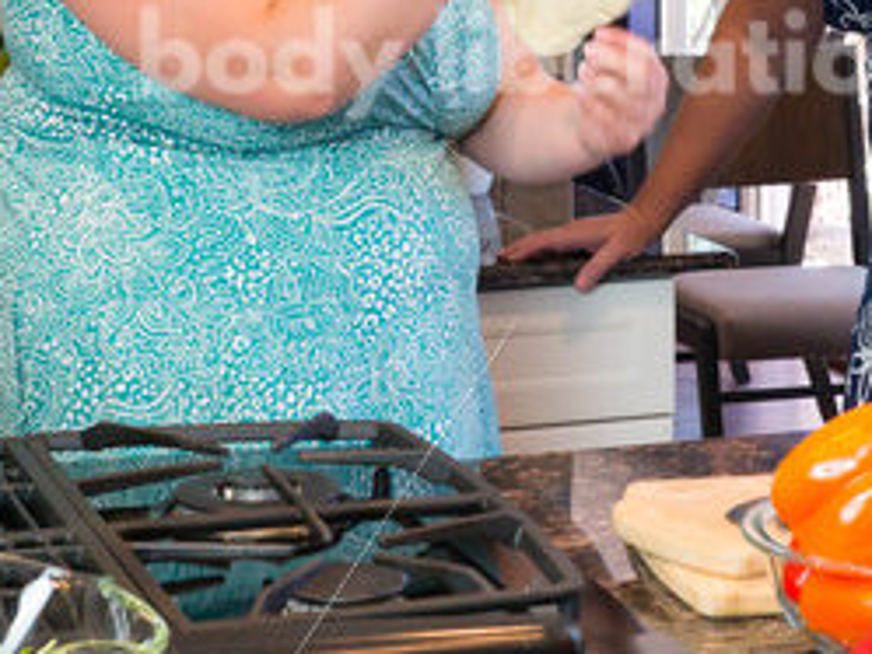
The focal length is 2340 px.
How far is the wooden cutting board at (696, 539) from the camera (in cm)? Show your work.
Endpoints: (615, 502), (778, 614)
True size ≈ 12.7 cm
Size in the image = √((778 − 615)² + (614 − 502)²) = 198 px
Depth = focal length × true size / size in the image = 2340 × 12.7 / 198 = 150.1 cm
